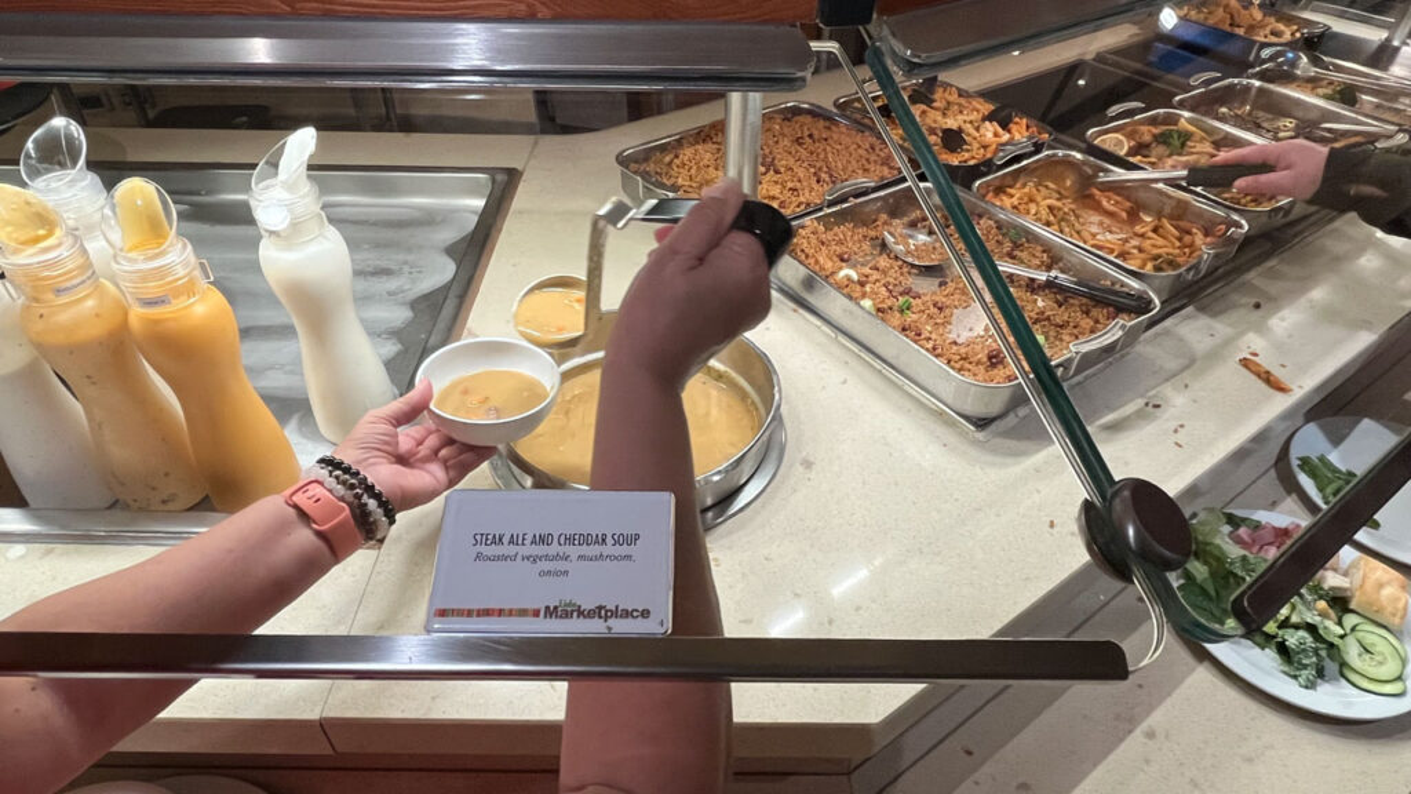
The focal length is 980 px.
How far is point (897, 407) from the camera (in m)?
1.121
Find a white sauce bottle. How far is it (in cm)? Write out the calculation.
Location: (314, 288)
Opposite edges: (276, 148), (352, 428)
Size in the image = sqrt((352 - 276)^2 + (428 - 148)^2) = 290 px
Physical size: about 26.8 cm
Depth = focal length * physical size / size in the image = 980 * 26.8 / 290 = 90.6 cm
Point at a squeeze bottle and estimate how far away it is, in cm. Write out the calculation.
Location: (193, 348)
Opposite edges: (120, 184), (261, 495)
Size in the image = sqrt((261 - 120)^2 + (495 - 184)^2) = 341 px
Physical size: about 28.7 cm
Depth = focal length * physical size / size in the image = 980 * 28.7 / 341 = 82.5 cm
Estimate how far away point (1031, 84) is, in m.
1.278
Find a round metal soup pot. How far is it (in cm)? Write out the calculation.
Location: (726, 472)
Opposite edges: (510, 463), (780, 401)
Size in the image = sqrt((780 - 510)^2 + (463 - 401)^2) = 277 px
Physical size: about 25.2 cm
Depth = focal length * physical size / size in the image = 980 * 25.2 / 277 = 89.2 cm
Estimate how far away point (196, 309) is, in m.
0.810
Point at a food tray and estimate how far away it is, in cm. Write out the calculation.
Location: (918, 357)
Opposite edges: (776, 284), (1134, 341)
Size in the image = sqrt((1134 - 776)^2 + (341 - 284)^2) = 363 px
Physical size: about 42.5 cm
Depth = focal length * physical size / size in the image = 980 * 42.5 / 363 = 114.7 cm
